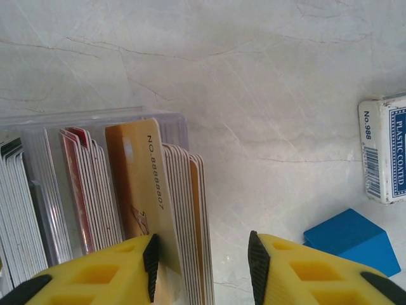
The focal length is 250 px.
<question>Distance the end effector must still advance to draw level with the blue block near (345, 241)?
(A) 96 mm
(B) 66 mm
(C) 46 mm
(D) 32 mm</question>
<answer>(C) 46 mm</answer>
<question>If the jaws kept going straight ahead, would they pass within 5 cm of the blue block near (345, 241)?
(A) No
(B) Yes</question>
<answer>(A) No</answer>
